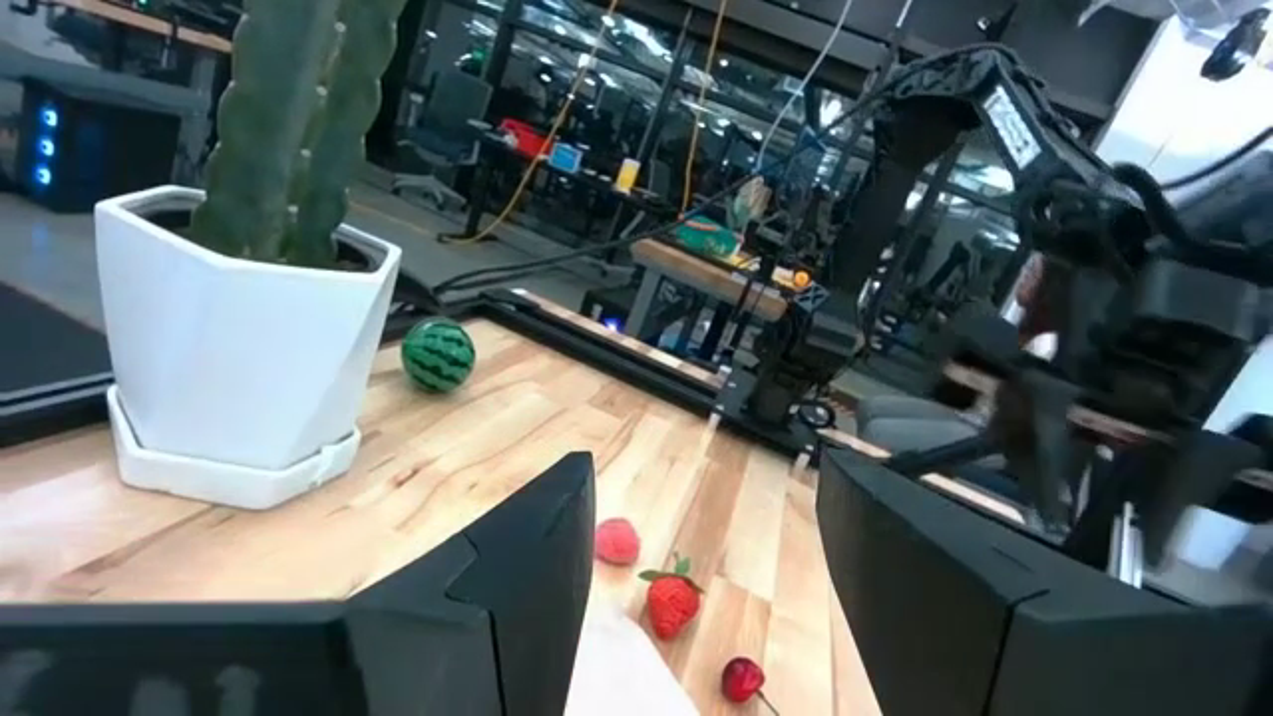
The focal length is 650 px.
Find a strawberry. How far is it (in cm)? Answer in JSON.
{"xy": [673, 603], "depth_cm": 37.8}
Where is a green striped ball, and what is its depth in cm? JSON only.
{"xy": [440, 355], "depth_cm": 53.7}
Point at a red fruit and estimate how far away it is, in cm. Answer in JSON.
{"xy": [617, 543], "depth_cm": 42.5}
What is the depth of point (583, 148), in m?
4.56
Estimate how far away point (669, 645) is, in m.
0.37
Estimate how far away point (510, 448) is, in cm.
51.7
